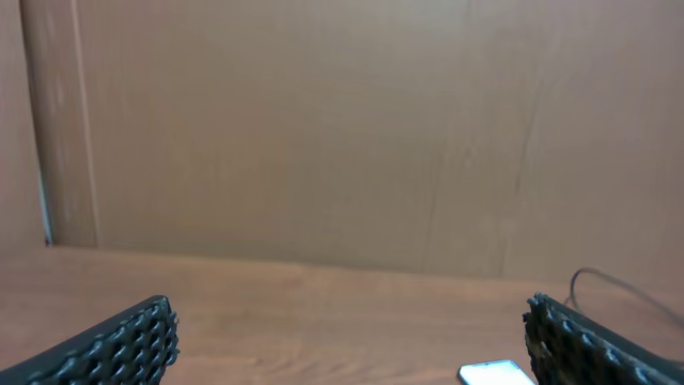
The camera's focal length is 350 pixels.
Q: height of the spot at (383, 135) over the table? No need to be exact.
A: It's 10 in up.
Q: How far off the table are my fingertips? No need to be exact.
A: I'd estimate 9 in.
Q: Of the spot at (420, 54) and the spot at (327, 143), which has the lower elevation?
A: It's the spot at (327, 143).
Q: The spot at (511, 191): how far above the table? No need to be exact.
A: It's 7 in up.
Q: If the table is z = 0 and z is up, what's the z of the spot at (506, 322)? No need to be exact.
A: It's 0 in up.
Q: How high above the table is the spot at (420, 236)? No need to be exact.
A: Its height is 3 in.
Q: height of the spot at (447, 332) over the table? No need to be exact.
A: Its height is 0 in.
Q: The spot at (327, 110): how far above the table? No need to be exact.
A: It's 11 in up.
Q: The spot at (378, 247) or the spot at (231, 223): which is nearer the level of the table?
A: The spot at (378, 247) is lower.
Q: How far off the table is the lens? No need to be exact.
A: The camera is at 12 in.
